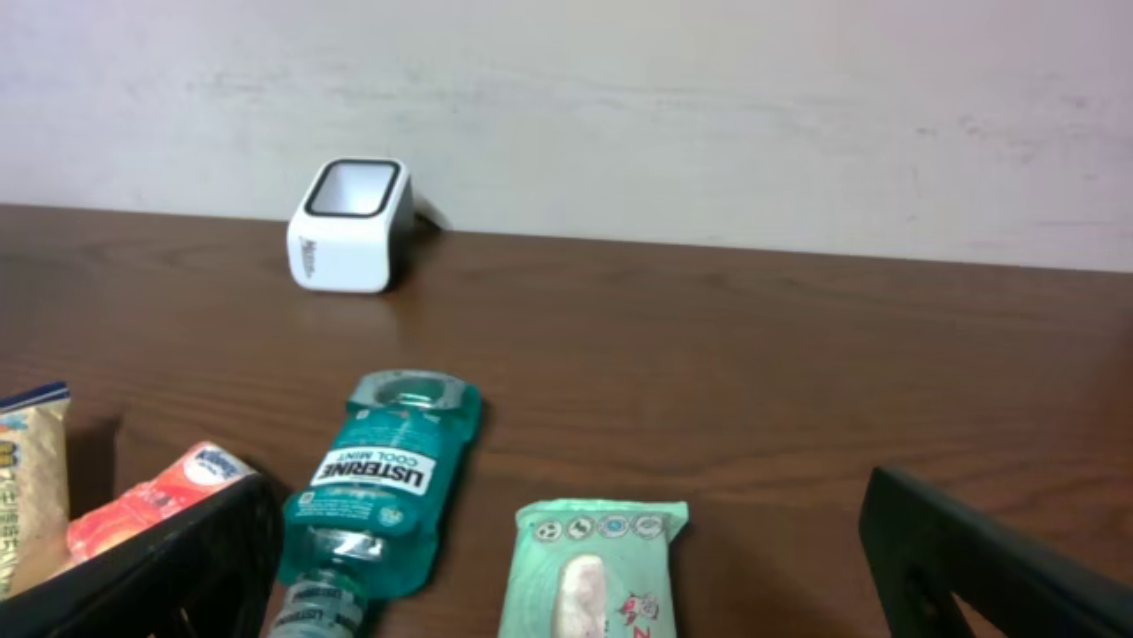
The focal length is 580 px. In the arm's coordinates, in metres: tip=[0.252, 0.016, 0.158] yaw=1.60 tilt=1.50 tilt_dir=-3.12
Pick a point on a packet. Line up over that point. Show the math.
Packet: pixel (32, 442)
Spot straight below the gripper: below the image
Error right in the image: about -0.264 m
Error up in the image: about 0.152 m
Image right, in the arm's axes = (cos(yaw), sin(yaw)) = (cos(1.60), sin(1.60)) = (-0.029, 1.000)
Image up, in the arm's axes = (-sin(yaw), cos(yaw)) = (-1.000, -0.029)
Move = error right * image right + error up * image up = -0.264 * (-0.029, 1.000) + 0.152 * (-1.000, -0.029) = (-0.144, -0.268) m
Target = tip + move = (0.252, 0.016) + (-0.144, -0.268) = (0.108, -0.252) m
Distance to move = sqrt((-0.144)^2 + (-0.268)^2) = 0.304 m
Lined up before the move (within 0.02 m)? 0.304 >= 0.02, so no
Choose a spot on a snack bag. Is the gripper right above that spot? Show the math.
Snack bag: pixel (588, 582)
Spot straight below the gripper: below the image
Error right in the image: about 0.011 m
Error up in the image: about 0.085 m
Image right, in the arm's axes = (cos(yaw), sin(yaw)) = (cos(1.60), sin(1.60)) = (-0.029, 1.000)
Image up, in the arm's axes = (-sin(yaw), cos(yaw)) = (-1.000, -0.029)
Move = error right * image right + error up * image up = 0.011 * (-0.029, 1.000) + 0.085 * (-1.000, -0.029) = (-0.085, 0.009) m
Target = tip + move = (0.252, 0.016) + (-0.085, 0.009) = (0.167, 0.025) m
Distance to move = sqrt((-0.085)^2 + 0.009^2) = 0.085 m
Lined up (within 0.02 m)? 0.085 >= 0.02, so no
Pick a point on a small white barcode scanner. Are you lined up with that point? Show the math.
Small white barcode scanner: pixel (351, 222)
Spot straight below the gripper: below the image
Error right in the image: about -0.175 m
Error up in the image: about 0.387 m
Image right, in the arm's axes = (cos(yaw), sin(yaw)) = (cos(1.60), sin(1.60)) = (-0.029, 1.000)
Image up, in the arm's axes = (-sin(yaw), cos(yaw)) = (-1.000, -0.029)
Move = error right * image right + error up * image up = -0.175 * (-0.029, 1.000) + 0.387 * (-1.000, -0.029) = (-0.382, -0.186) m
Target = tip + move = (0.252, 0.016) + (-0.382, -0.186) = (-0.130, -0.170) m
Distance to move = sqrt((-0.382)^2 + (-0.186)^2) = 0.425 m
Lined up (within 0.02 m)? 0.425 >= 0.02, so no
